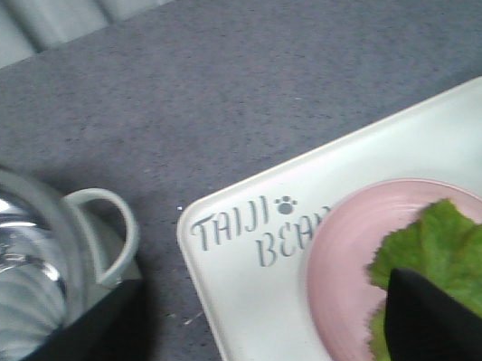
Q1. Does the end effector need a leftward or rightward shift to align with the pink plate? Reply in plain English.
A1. The lateral correction needed for the pink plate is to the right.

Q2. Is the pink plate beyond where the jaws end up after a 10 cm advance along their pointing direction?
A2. yes

